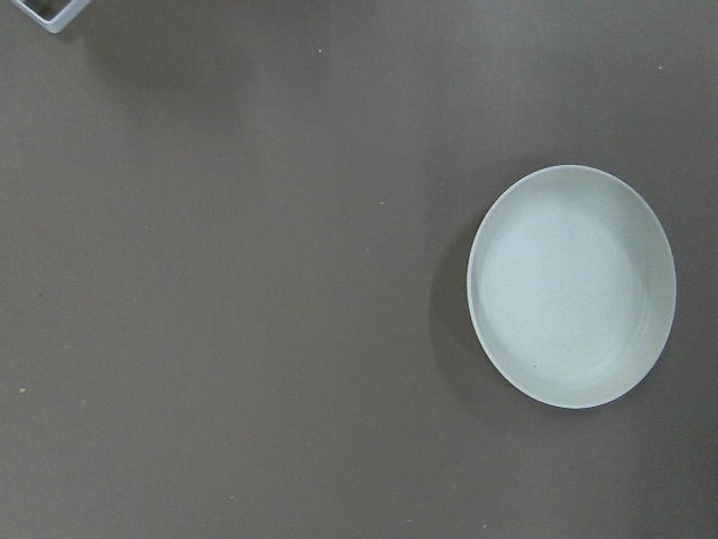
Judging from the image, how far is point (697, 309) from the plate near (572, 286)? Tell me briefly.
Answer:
Straight-line distance, point (697, 309) to the plate near (572, 286): 14.2 centimetres.
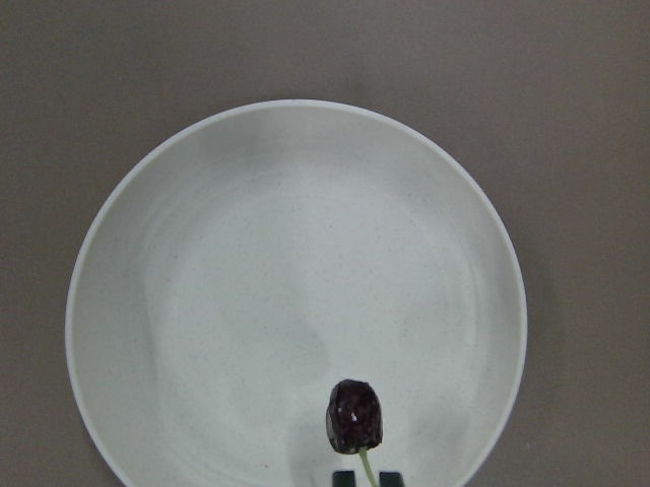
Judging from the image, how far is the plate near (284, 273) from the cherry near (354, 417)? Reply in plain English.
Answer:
Straight-line distance, the plate near (284, 273) to the cherry near (354, 417): 7.7 centimetres.
